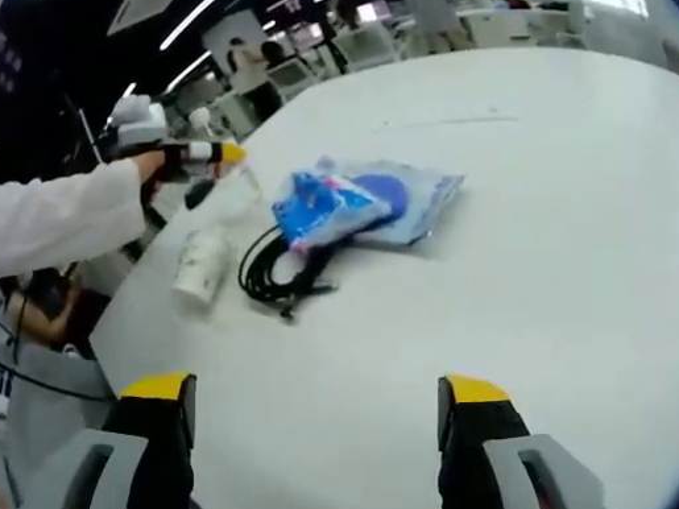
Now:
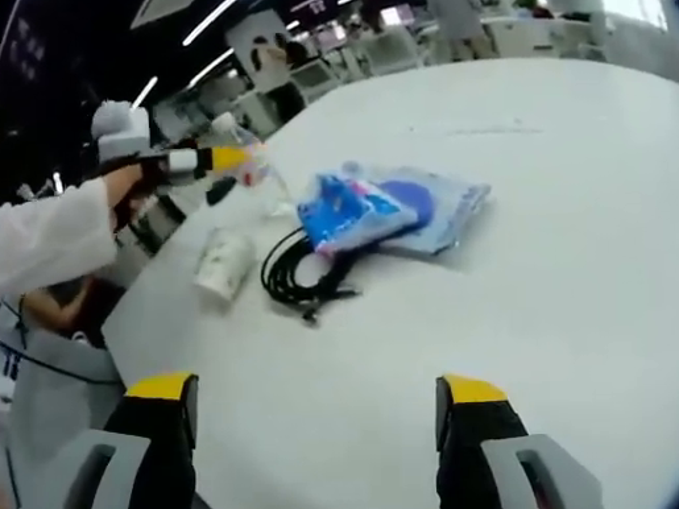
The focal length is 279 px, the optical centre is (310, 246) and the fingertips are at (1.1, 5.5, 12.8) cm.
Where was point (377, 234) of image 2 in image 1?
[350, 228]
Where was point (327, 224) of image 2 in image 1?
[302, 221]
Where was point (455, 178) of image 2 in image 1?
[429, 169]
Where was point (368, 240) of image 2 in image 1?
[342, 235]
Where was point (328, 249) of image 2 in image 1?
[303, 246]
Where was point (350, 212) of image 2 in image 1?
[324, 208]
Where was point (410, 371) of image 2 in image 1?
[391, 367]
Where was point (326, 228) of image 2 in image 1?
[300, 225]
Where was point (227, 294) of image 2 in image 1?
[205, 296]
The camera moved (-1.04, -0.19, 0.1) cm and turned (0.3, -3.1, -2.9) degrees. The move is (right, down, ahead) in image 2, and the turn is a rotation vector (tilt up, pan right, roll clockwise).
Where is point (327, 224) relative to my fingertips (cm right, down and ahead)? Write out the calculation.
Match in image 1: (302, 221)
Lens distortion: small
Without the rotation = (302, 221) rotated by (-0.3, 3.1, 2.9) degrees = (318, 222)
Shift in x = 318 - 327 = -9 px, too small to triangulate
Depth by eye ≈ 31.1 cm
Right of the camera = (x - centre x) × depth / focal length = (327 - 310) × 31.1 / 279 = 1.9 cm
Down from the camera = (y - centre y) × depth / focal length = (224 - 246) × 31.1 / 279 = -2.5 cm
Offset = (right, down, depth) - fingertips = (1.9, -2.5, 31.1) - (1.1, 5.5, 12.8) = (0.8, -8.0, 18.3) cm
Between the fingers? no
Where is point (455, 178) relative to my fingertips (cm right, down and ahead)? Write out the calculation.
Match in image 1: (429, 169)
Lens distortion: too large to triangulate
Depth by eye ≈ 28.6 cm
Right of the camera ≈ 16.8 cm
Down from the camera ≈ -7.9 cm
Offset = (right, down, depth) - fingertips = (16.8, -7.9, 28.6) - (1.1, 5.5, 12.8) = (15.7, -13.4, 15.8) cm
Between the fingers? no
